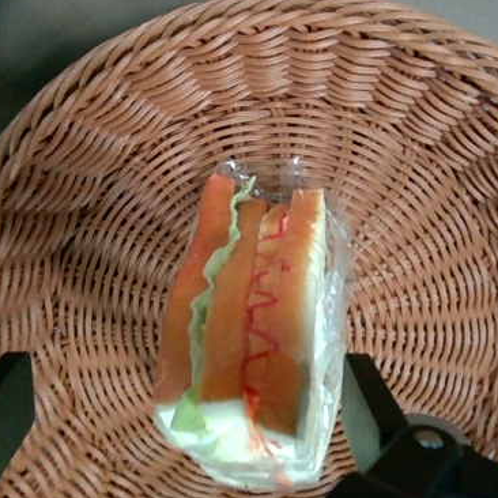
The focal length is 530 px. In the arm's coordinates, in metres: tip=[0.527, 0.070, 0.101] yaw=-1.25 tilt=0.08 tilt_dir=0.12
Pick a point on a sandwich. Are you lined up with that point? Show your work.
Sandwich: at (259, 329)
Spot straight below the gripper: (191, 363)
Gap right in the image ≈ 0.019 m
Gap up in the image ≈ 0.014 m
Image right, in the arm's axes = (cos(yaw), sin(yaw)) = (cos(-1.25), sin(-1.25)) = (0.315, -0.949)
Image up, in the arm's axes = (-sin(yaw), cos(yaw)) = (0.949, 0.315)
Move = gap right × image right + gap up × image up = 0.019 × (0.315, -0.949) + 0.014 × (0.949, 0.315) = (0.019, -0.014) m
Target = tip + move = (0.527, 0.070) + (0.019, -0.014) = (0.546, 0.056) m
Length of the move = √(0.019² + (-0.014)²) = 0.024 m
Lined up (within 0.02 m)? 0.024 ≥ 0.02, so no
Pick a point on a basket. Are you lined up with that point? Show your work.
Basket: at (478, 202)
Spot straight below the gripper: (191, 363)
Gap right in the image ≈ 0.132 m
Gap up in the image ≈ 0.039 m
Image right, in the arm's axes = (cos(yaw), sin(yaw)) = (cos(-1.25), sin(-1.25)) = (0.315, -0.949)
Image up, in the arm's axes = (-sin(yaw), cos(yaw)) = (0.949, 0.315)
Move = gap right × image right + gap up × image up = 0.132 × (0.315, -0.949) + 0.039 × (0.949, 0.315) = (0.079, -0.113) m
Target = tip + move = (0.527, 0.070) + (0.079, -0.113) = (0.606, -0.043) m
Length of the move = √(0.079² + (-0.113)²) = 0.138 m
Lined up (within 0.02 m)? 0.138 ≥ 0.02, so no
